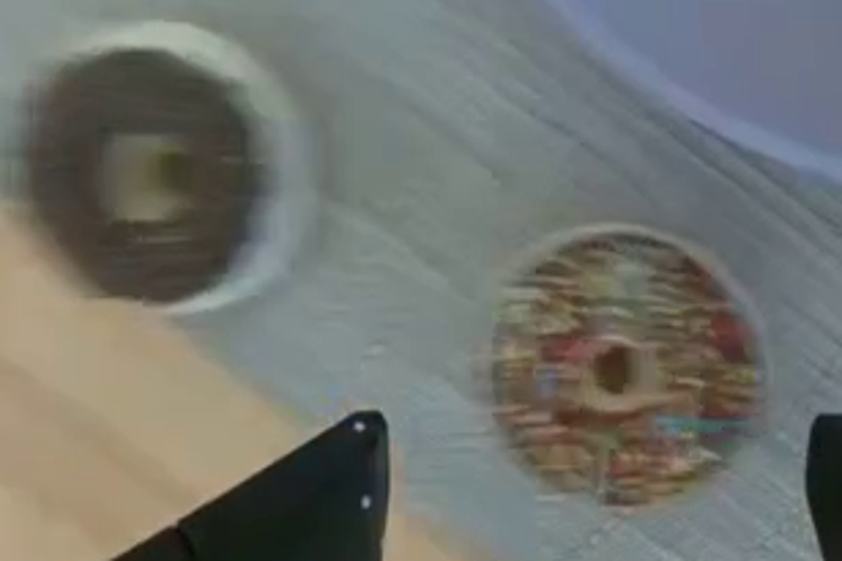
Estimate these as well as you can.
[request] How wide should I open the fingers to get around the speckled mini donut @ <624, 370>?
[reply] 4.7 centimeters
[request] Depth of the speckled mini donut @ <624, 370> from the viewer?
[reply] 15.2 centimeters
